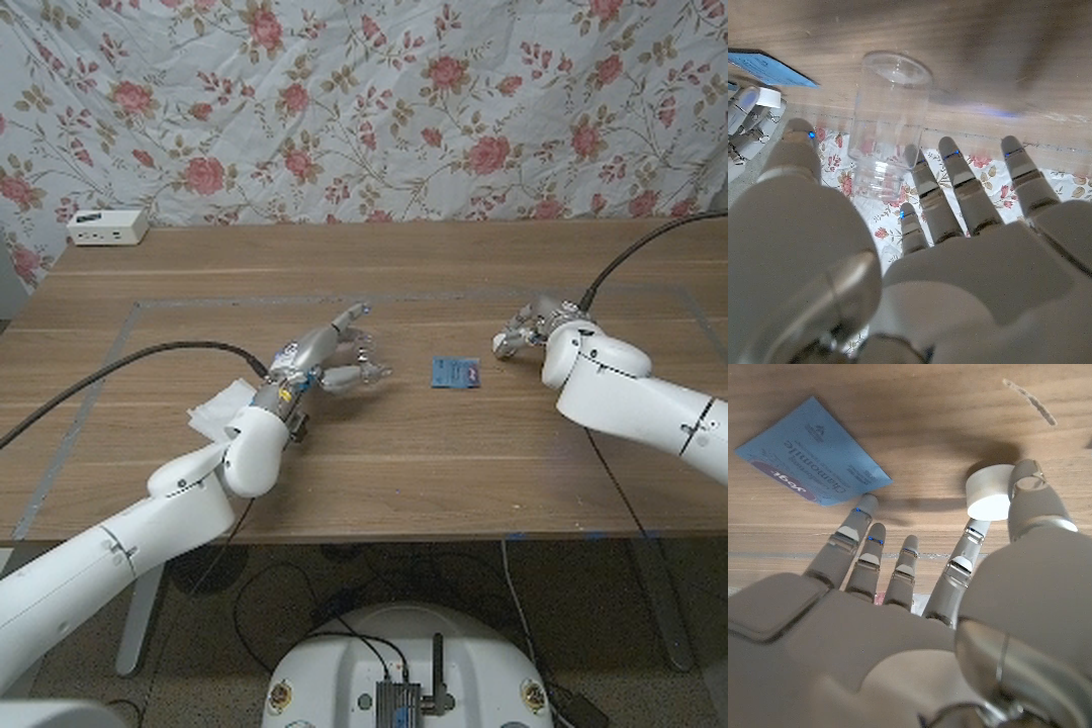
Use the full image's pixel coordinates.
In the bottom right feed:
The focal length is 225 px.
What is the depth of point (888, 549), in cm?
27.7
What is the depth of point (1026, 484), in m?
0.100
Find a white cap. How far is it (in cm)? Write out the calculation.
Location: (987, 492)
Edges: (989, 466), (989, 521)
Span in pixels = 521 - 466 = 55 px
True span: about 3.2 cm
Depth = focal length * true span / span in pixels = 225 * 3.2 / 55 = 13.1 cm
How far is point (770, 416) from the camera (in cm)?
11.4
